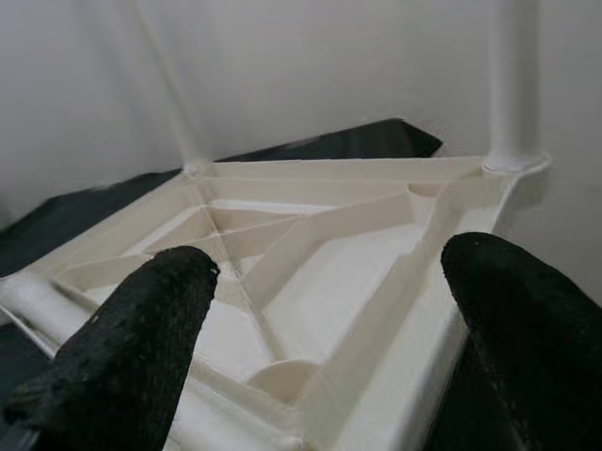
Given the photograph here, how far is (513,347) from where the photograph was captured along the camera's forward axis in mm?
73

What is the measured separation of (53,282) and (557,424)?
1.388 feet

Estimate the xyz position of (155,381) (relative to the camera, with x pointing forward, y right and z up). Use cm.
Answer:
(6.7, -2.6, -2.8)

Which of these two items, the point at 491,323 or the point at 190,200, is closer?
the point at 491,323

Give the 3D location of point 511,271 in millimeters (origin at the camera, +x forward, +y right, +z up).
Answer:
(75, 41, -10)

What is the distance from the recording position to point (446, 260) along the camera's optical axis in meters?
0.100

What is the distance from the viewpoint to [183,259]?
0.288ft

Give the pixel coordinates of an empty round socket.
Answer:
(281, 377)

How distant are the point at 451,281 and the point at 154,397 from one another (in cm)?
7.3

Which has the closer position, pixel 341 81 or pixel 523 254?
pixel 523 254

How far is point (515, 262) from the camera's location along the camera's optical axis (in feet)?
0.252

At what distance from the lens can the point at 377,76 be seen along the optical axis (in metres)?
0.691

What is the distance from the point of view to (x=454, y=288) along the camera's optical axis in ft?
0.314

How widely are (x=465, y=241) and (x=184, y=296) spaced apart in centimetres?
6.8

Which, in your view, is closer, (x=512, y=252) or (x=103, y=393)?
(x=103, y=393)

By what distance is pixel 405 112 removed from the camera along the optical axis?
710 mm

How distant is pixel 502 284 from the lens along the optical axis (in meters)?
0.076

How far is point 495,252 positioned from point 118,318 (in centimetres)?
7.7
